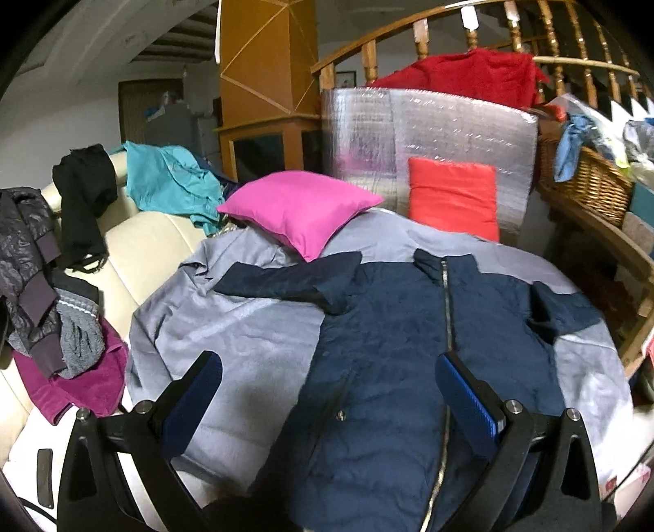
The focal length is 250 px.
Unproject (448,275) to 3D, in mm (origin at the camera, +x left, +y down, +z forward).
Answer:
(-289, -13, 549)

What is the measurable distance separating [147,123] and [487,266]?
16.100 feet

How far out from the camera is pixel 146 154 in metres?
0.605

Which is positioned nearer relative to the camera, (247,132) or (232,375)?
(232,375)

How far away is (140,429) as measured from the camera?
4.9 centimetres

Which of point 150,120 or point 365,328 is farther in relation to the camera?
point 150,120

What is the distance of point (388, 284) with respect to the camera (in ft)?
1.846

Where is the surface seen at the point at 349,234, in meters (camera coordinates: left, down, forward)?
(-0.070, -0.141, 0.761)

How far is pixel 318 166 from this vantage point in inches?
45.19

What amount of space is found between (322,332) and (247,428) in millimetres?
220

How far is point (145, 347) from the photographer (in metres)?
0.395

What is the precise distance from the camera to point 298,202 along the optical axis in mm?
672

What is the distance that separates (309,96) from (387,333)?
110.7cm

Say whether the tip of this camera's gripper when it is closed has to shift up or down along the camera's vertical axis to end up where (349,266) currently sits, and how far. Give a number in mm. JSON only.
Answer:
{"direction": "up", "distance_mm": 65}

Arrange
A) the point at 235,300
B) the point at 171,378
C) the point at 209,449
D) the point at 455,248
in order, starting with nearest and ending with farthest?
the point at 209,449, the point at 171,378, the point at 235,300, the point at 455,248

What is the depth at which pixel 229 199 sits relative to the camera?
719 mm

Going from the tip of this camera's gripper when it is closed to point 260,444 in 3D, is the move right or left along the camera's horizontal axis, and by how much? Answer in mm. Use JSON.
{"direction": "left", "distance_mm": 94}

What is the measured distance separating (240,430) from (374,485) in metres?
0.205

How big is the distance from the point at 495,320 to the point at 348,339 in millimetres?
314

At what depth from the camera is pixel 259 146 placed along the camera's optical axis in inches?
39.57

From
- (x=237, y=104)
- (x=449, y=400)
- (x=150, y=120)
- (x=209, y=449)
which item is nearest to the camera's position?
(x=449, y=400)

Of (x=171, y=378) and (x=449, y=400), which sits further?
(x=171, y=378)

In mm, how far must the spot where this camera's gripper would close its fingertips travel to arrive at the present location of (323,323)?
351

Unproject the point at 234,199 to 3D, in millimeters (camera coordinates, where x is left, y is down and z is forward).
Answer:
(288, -251, 710)

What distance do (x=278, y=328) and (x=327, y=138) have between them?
0.961 metres

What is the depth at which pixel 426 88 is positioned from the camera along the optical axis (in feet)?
2.570

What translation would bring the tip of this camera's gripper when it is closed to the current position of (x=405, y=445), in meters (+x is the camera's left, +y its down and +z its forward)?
(-0.100, 0.175, 0.126)
